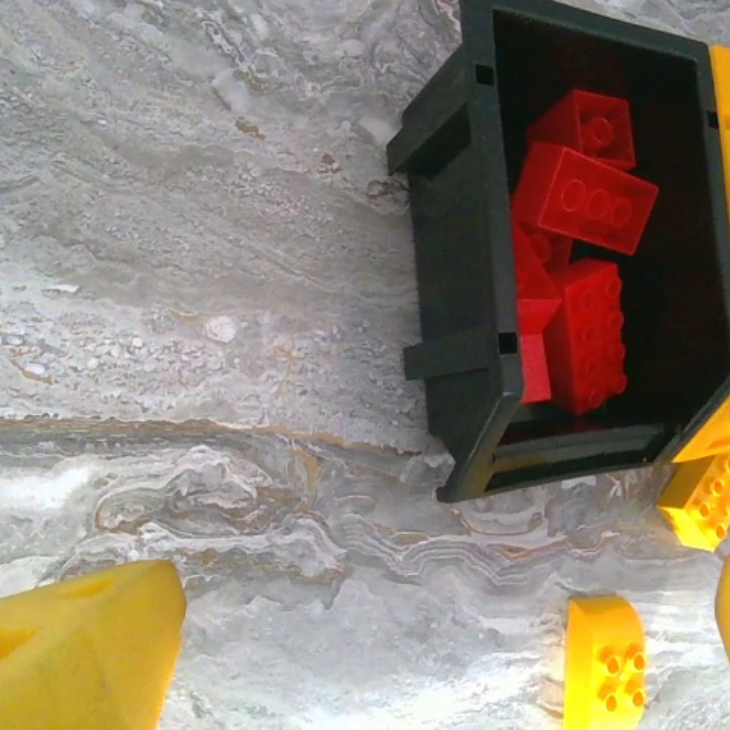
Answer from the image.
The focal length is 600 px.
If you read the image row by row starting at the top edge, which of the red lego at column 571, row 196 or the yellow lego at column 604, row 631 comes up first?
the red lego
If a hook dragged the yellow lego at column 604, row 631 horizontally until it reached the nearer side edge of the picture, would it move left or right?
right
